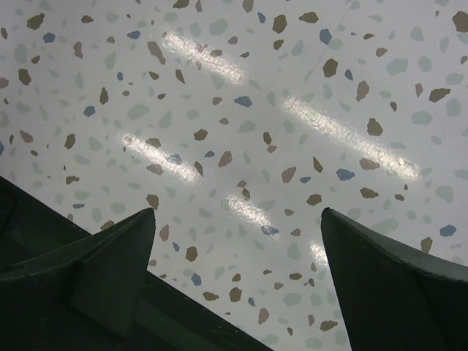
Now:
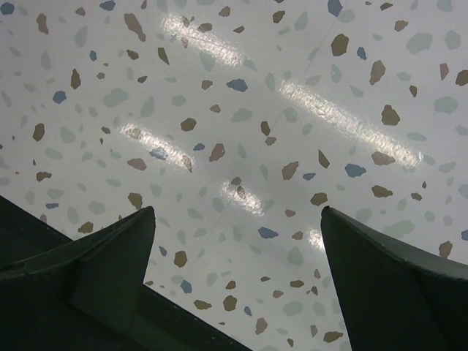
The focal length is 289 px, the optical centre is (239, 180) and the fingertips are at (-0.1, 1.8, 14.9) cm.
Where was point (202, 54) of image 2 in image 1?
[213, 75]
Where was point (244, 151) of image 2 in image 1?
[249, 158]
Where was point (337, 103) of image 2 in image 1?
[329, 116]
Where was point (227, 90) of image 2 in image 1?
[234, 105]
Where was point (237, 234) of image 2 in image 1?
[242, 231]
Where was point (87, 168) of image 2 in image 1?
[111, 173]
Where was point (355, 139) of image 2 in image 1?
[345, 147]
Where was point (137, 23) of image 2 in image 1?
[158, 49]
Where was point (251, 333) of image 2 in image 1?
[254, 323]
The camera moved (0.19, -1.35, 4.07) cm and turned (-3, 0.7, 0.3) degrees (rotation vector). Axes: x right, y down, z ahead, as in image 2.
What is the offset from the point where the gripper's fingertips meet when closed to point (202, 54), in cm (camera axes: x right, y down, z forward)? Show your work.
Match in image 1: (213, 75)
Lens distortion: small
Corrected for the turn = (213, 75) rotated by (3, -0.7, -0.3) degrees = (208, 58)
Disparity in x = 208 - 202 = 6 px, too small to triangulate
Depth by eye ~ 26.9 cm
Right of the camera = (x - centre x) * depth / focal length = (202 - 239) * 26.9 / 289 = -3.4 cm
Down from the camera = (y - centre y) * depth / focal length = (54 - 180) * 26.9 / 289 = -11.7 cm
Offset = (right, down, depth) - fingertips = (-3.4, -11.7, 26.9) - (-0.1, 1.8, 14.9) = (-3.3, -13.5, 12.0) cm
Is that point where the fingertips would close? no
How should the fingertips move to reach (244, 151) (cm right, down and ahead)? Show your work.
Match in image 1: (249, 158)
Lens distortion: small
Corrected for the turn = (249, 158) rotated by (3, -0.7, -0.3) degrees = (245, 143)
Disparity in y = 143 - 151 = -8 px, too small to triangulate
Depth by eye ~ 27.8 cm
Right of the camera = (x - centre x) * depth / focal length = (244 - 239) * 27.8 / 289 = 0.5 cm
Down from the camera = (y - centre y) * depth / focal length = (151 - 180) * 27.8 / 289 = -2.8 cm
Offset = (right, down, depth) - fingertips = (0.5, -2.8, 27.8) - (-0.1, 1.8, 14.9) = (0.6, -4.6, 12.9) cm
Is that point where the fingertips would close? no
